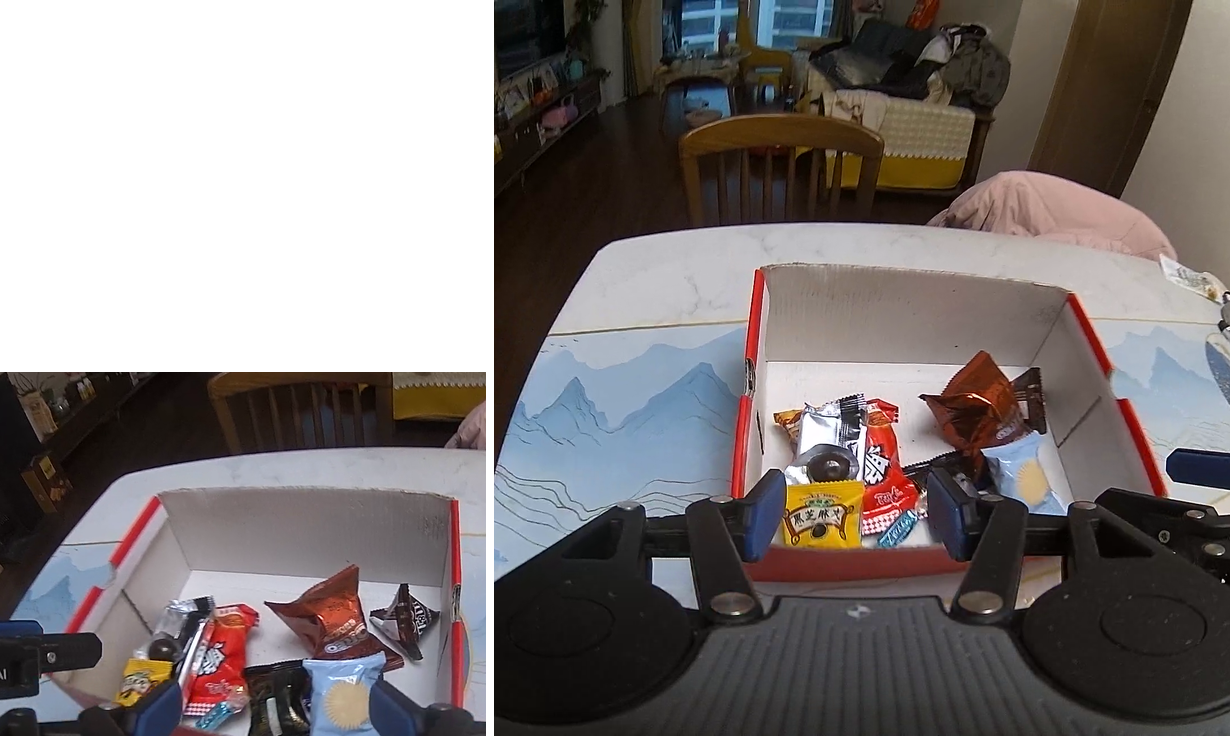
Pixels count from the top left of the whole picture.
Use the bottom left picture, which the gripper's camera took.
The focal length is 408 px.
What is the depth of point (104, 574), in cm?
49.3
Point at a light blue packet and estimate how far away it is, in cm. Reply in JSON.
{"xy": [345, 706], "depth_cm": 27.6}
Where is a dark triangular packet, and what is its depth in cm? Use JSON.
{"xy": [405, 622], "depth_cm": 32.1}
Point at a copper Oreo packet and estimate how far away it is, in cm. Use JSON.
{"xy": [330, 615], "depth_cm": 30.5}
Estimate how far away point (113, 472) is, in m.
2.33
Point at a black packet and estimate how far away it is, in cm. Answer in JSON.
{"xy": [278, 703], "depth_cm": 29.7}
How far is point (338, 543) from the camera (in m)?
0.37
